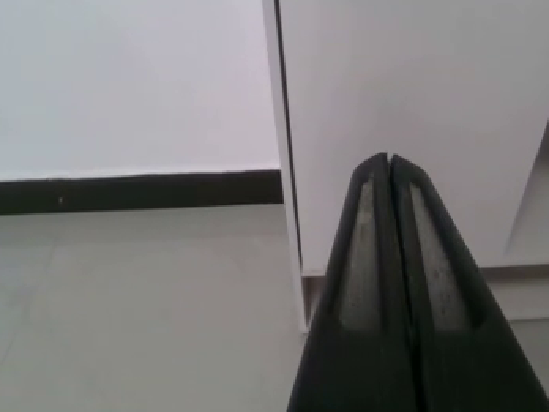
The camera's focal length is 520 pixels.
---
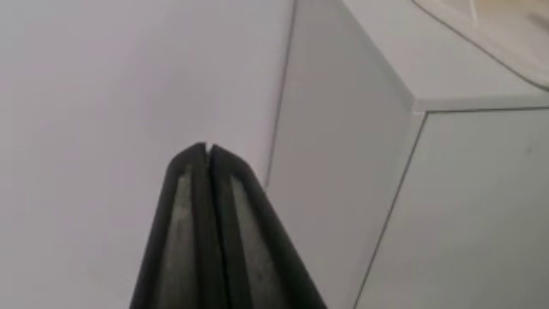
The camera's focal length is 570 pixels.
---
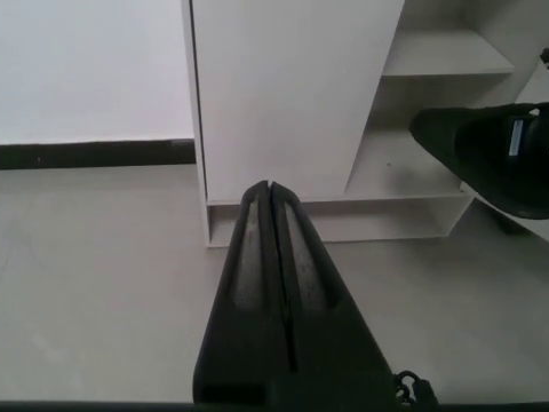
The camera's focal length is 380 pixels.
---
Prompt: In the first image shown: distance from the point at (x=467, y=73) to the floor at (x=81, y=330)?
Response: approx 55.6 cm

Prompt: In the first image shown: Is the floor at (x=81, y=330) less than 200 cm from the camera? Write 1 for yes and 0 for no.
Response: 1

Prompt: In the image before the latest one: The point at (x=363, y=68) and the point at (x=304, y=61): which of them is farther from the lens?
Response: The point at (x=304, y=61) is further away.

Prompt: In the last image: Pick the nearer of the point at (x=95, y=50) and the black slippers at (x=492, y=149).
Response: It's the black slippers at (x=492, y=149).

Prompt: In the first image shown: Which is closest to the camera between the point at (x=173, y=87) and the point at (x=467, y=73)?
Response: The point at (x=467, y=73), it seems.

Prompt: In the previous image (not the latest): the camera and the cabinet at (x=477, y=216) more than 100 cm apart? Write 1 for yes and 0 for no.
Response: 0

